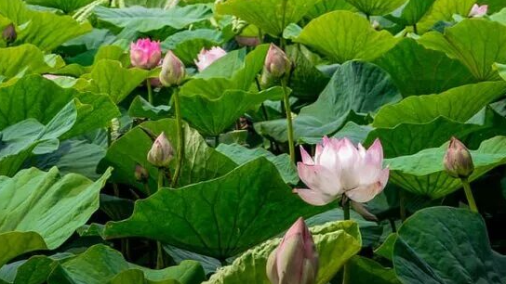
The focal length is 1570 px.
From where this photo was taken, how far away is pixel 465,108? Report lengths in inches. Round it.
~136in
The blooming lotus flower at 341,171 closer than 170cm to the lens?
No
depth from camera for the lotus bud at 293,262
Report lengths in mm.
~2247mm
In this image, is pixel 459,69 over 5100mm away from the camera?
No
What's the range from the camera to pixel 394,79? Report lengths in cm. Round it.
~388cm
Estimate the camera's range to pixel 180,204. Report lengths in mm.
~2627mm
